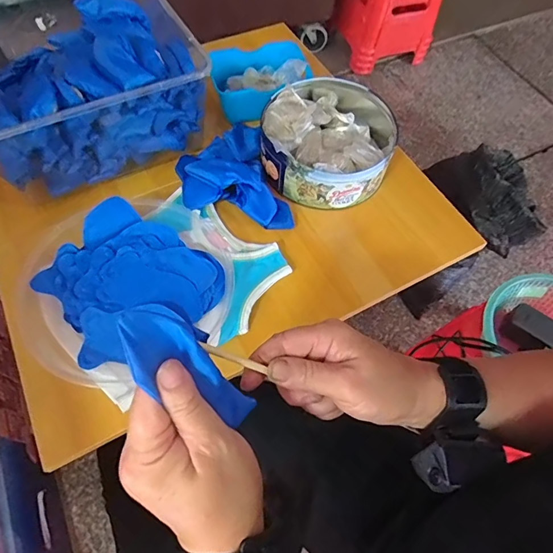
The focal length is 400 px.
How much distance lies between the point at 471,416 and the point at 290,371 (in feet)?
0.472

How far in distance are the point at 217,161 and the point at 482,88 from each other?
1.251m

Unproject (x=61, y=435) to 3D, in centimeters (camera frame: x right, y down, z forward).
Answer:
(-22.6, 16.7, 42.1)

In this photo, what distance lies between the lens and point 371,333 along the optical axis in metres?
0.984

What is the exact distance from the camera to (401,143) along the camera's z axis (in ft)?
4.161

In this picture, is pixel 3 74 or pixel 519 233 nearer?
pixel 3 74

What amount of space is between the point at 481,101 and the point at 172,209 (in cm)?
127.6

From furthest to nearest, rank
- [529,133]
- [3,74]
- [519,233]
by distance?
1. [529,133]
2. [519,233]
3. [3,74]

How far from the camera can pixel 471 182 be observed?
0.900m

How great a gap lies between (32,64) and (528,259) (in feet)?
3.904

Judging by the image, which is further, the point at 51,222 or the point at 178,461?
the point at 51,222

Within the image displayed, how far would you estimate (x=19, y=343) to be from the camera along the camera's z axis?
447 mm

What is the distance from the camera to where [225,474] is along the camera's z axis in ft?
0.744

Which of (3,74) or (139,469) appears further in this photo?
(3,74)

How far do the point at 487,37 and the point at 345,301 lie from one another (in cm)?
149.8

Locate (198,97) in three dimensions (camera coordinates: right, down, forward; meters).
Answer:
(-0.104, -0.238, 0.535)

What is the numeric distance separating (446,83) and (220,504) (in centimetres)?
153.1

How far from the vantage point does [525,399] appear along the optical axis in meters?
0.314

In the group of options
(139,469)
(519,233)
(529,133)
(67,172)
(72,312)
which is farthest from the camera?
(529,133)

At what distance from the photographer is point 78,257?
0.476 metres

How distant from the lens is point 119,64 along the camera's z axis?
477 millimetres

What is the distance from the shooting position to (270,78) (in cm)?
63.0

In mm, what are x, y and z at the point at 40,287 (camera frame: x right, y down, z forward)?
(-272, 12, 463)
